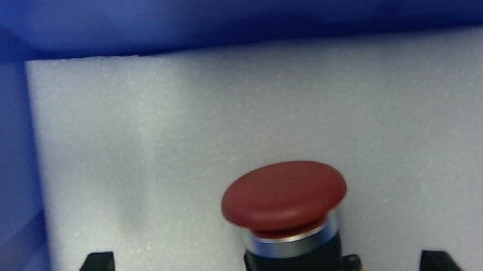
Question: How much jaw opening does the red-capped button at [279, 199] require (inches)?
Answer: 1.4 inches

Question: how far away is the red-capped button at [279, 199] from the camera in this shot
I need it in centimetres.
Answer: 14.1 centimetres

